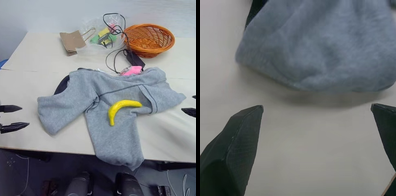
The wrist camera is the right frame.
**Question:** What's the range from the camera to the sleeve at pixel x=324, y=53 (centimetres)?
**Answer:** 15.8 centimetres

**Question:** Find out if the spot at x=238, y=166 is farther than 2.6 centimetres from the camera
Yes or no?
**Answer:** yes

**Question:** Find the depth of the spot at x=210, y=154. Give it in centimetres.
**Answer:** 5.8 centimetres

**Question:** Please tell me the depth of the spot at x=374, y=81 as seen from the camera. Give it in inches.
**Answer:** 6.3 inches

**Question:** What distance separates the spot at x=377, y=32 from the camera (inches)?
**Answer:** 6.5 inches

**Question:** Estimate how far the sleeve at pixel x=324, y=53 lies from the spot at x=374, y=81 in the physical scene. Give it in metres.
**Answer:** 0.058 metres

